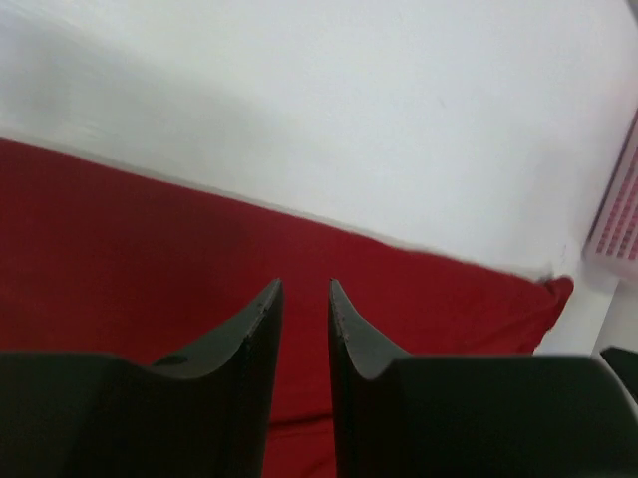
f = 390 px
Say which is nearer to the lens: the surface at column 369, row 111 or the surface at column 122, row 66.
surface at column 122, row 66
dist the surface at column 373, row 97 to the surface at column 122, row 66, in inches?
6.1
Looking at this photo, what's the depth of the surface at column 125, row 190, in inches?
7.2
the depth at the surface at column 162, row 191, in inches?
7.7
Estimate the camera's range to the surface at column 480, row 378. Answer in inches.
1.3
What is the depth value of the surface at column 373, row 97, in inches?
10.3
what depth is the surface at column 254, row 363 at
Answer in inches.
3.6
